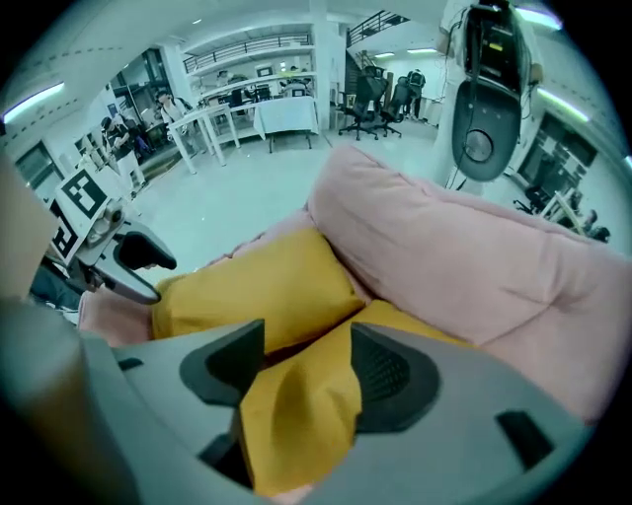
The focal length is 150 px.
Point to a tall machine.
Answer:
(484, 89)

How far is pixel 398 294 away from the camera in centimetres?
17.7

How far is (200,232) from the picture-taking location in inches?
38.92

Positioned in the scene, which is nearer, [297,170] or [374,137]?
[297,170]

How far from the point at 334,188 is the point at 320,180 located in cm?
4.5

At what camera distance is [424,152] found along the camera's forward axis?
70.43 inches

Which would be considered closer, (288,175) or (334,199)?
(334,199)

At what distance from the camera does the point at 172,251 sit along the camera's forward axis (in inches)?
35.93

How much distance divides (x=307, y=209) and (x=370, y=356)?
1.037 ft

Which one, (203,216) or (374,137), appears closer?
(203,216)

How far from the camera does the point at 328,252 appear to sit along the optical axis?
24.9 cm

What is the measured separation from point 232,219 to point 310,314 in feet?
3.517

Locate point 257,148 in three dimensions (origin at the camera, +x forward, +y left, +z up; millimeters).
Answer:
(1765, 692, 1429)

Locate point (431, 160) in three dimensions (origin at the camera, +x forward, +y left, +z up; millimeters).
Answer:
(1640, -1858, 1369)

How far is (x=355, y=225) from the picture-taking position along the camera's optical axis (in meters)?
0.210

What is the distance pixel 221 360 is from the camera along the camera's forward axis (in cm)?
4.9

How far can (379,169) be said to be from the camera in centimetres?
18.6

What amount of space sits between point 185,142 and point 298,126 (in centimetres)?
219.0
